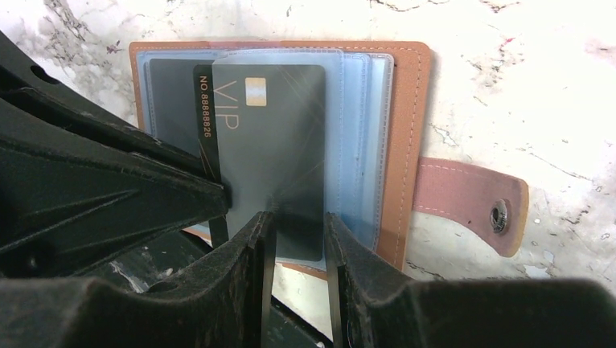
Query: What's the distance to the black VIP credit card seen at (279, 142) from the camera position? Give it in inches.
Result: 5.5 inches
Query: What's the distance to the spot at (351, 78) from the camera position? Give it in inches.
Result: 5.0 inches
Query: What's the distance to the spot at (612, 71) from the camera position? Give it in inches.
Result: 3.9 inches
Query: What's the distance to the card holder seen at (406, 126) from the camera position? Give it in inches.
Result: 4.9 inches
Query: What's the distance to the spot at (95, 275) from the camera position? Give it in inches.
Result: 10.5 inches
